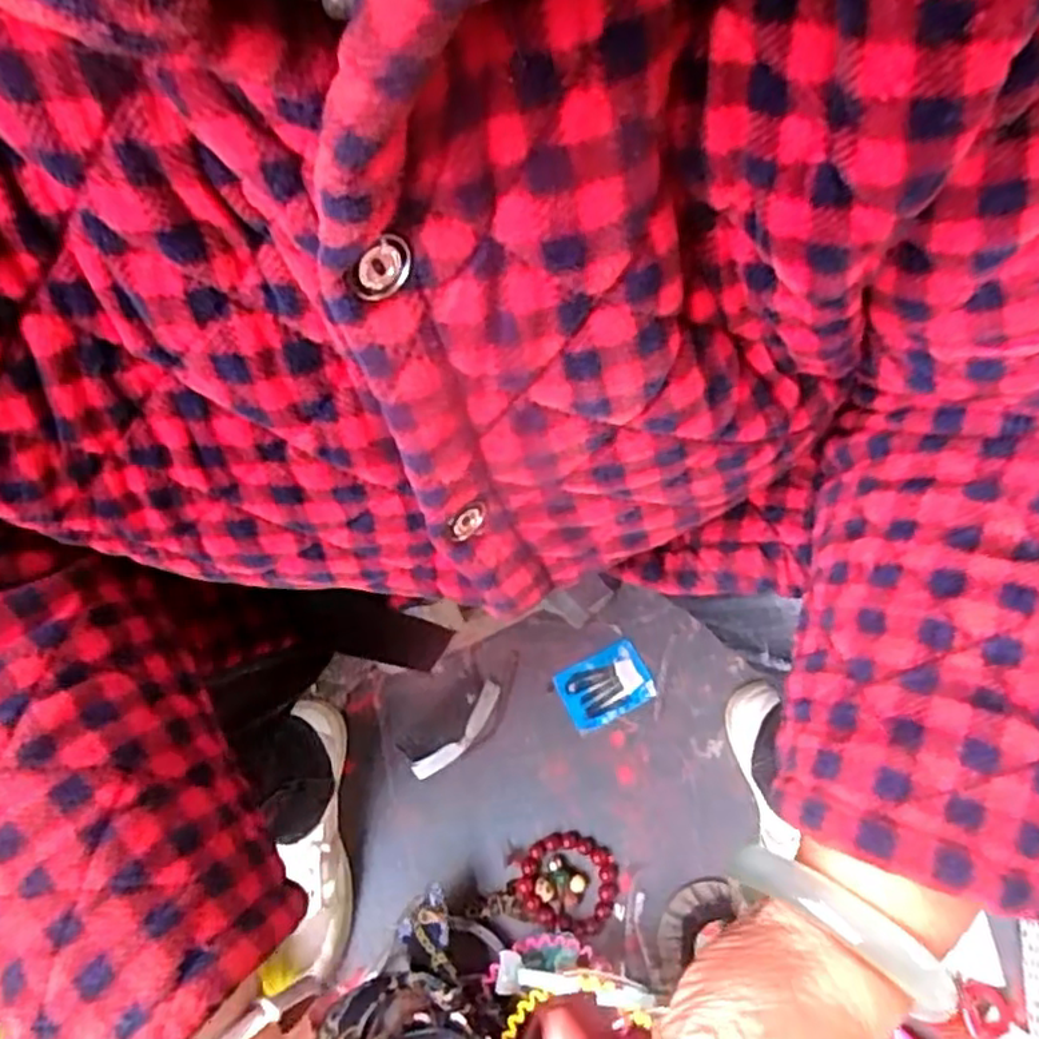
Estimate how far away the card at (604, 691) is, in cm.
78.7
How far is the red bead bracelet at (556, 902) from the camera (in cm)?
70.9
